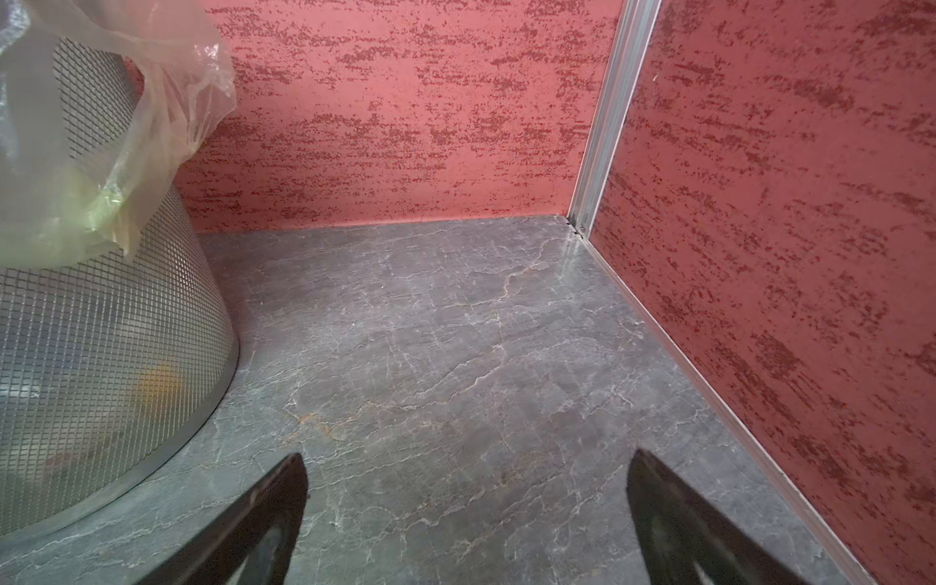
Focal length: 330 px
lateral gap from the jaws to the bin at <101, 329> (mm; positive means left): 203
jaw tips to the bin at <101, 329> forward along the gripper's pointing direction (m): 0.10
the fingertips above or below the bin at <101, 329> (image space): below
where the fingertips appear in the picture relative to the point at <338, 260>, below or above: below
